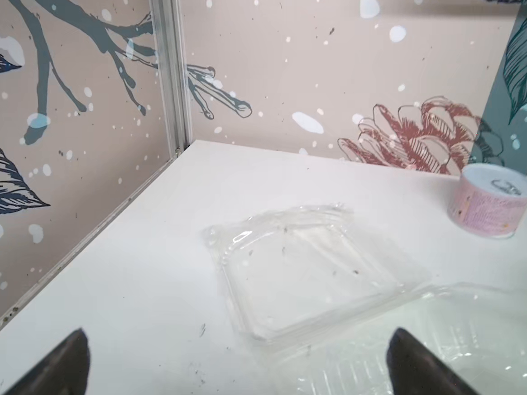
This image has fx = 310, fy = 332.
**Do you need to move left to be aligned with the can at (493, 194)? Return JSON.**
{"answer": false}

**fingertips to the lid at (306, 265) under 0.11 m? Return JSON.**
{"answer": false}

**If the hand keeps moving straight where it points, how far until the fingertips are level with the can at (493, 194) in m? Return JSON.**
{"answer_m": 0.250}

